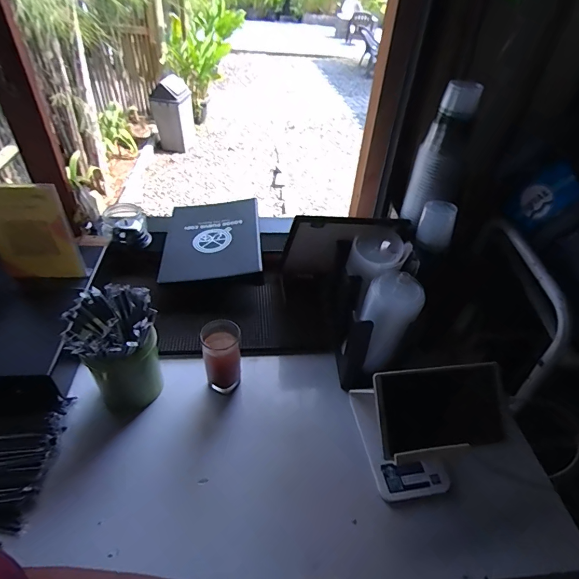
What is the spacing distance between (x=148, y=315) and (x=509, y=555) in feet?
2.087

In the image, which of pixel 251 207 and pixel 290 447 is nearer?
pixel 290 447

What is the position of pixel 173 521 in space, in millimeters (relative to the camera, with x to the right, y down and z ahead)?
(-173, 346, 576)

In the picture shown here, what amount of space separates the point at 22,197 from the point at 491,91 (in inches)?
32.07

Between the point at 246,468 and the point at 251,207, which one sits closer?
the point at 246,468

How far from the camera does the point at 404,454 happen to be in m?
0.553

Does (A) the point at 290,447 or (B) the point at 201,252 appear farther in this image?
(B) the point at 201,252

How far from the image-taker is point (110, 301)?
0.642m

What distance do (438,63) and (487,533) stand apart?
2.561ft

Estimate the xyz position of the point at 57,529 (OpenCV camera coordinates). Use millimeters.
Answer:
(-325, 336, 539)

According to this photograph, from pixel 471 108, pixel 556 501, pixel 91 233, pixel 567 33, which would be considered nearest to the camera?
pixel 556 501

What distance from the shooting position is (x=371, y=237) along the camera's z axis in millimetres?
716

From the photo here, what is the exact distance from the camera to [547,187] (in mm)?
668

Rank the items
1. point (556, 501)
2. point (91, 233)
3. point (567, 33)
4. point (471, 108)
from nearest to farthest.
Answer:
point (556, 501)
point (471, 108)
point (567, 33)
point (91, 233)

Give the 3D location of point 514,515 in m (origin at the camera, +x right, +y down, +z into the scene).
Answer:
(0.336, 0.337, 0.574)

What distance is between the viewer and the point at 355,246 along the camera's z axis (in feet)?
2.362

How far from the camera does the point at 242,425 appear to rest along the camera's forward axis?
68.4 cm

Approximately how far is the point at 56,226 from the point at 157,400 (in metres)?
0.373

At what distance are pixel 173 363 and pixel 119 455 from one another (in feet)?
0.624

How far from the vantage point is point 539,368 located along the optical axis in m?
0.672

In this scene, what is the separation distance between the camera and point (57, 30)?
6.825ft

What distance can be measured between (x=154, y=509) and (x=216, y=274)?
0.479 metres

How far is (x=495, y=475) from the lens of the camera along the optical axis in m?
0.613
